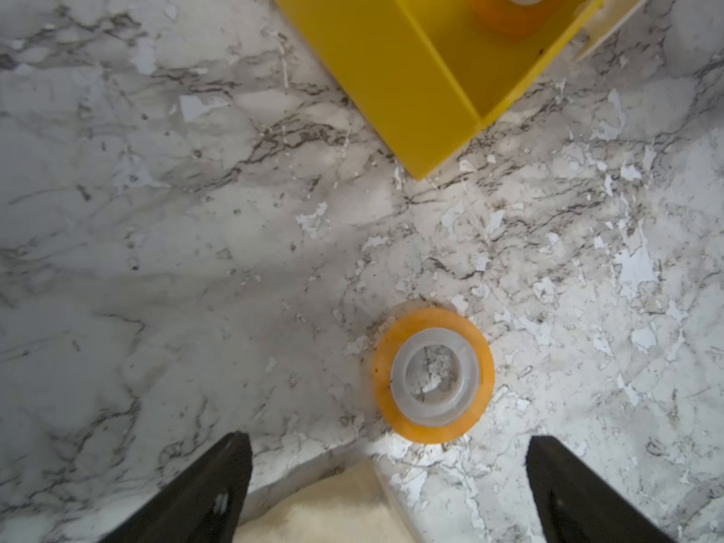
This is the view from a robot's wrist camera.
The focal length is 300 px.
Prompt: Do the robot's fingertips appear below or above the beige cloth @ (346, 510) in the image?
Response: above

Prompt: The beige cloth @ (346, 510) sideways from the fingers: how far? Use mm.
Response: 17 to the left

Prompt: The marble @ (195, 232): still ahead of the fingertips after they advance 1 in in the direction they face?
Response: yes

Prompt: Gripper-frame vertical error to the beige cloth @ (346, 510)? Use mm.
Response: 42 down

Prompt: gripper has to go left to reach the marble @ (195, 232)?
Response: yes

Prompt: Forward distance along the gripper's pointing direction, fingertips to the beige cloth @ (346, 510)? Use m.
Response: 0.005

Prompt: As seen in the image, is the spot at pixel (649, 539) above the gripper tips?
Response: no

